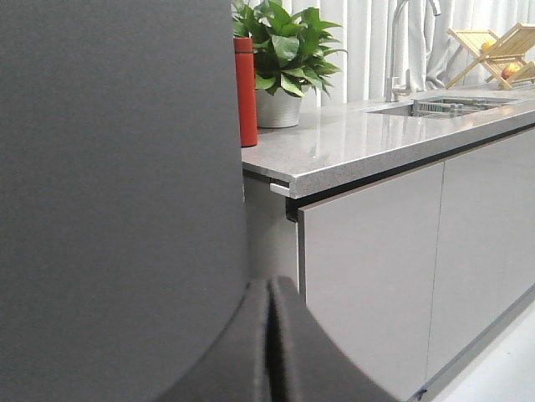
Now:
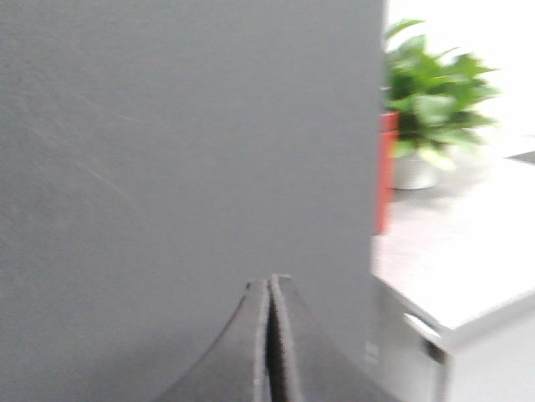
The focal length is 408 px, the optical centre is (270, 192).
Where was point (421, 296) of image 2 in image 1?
[278, 168]
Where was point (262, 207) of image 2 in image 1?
[140, 38]
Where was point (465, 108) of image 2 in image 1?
[315, 54]
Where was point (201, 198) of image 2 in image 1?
[93, 20]
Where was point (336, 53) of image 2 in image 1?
out of view
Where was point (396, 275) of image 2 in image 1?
[262, 162]
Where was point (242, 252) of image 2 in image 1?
[126, 70]
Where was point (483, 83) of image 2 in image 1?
[328, 37]
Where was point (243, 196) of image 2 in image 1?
[124, 26]
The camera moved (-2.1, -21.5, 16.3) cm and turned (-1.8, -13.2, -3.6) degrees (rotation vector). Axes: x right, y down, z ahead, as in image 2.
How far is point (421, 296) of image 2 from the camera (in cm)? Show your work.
In image 1: (278, 168)
Lens distortion: small
Corrected for the turn = (278, 168) rotated by (1.8, 13.2, 3.6) degrees = (376, 158)
Shift in y = 158 - 296 = -138 px
Pixels from centre = 158 - 192 = -34 px
Depth = (focal length * move down - pixels from centre * move ahead) / shift = (408 * (-21.5) - (-34) * 16.3) / (-138) = (-8772 - (-554.2)) / (-138) = -8217.8 / (-138) = 59.5 cm
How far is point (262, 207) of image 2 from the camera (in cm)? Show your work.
In image 1: (140, 38)
Lens distortion: small
Corrected for the turn = (140, 38) rotated by (1.8, 13.2, 3.6) degrees = (247, 25)
Shift in y = 25 - 207 = -182 px
Pixels from centre = 25 - 192 = -167 px
Depth = (focal length * move down - pixels from centre * move ahead) / shift = (408 * (-21.5) - (-167) * 16.3) / (-182) = (-8772 - (-2722.1)) / (-182) = -6049.9 / (-182) = 33.2 cm
